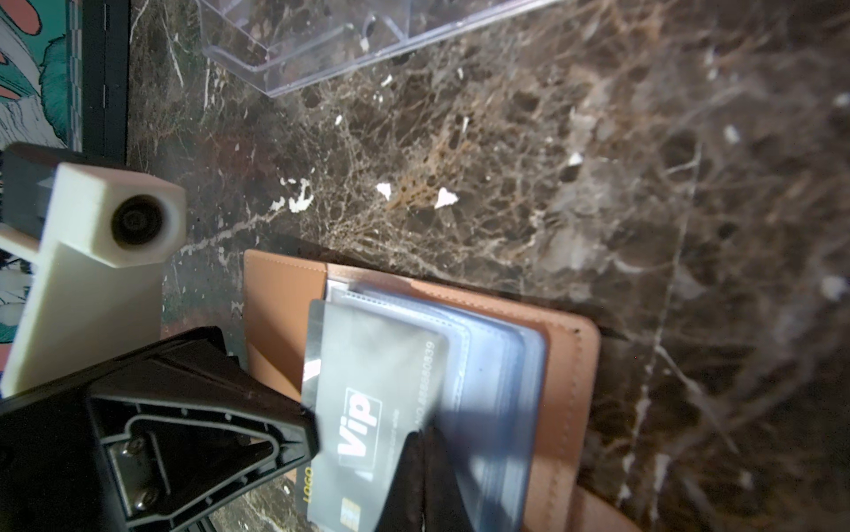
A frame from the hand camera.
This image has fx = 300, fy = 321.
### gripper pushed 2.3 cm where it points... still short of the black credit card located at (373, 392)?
no

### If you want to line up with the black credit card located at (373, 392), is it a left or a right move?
left

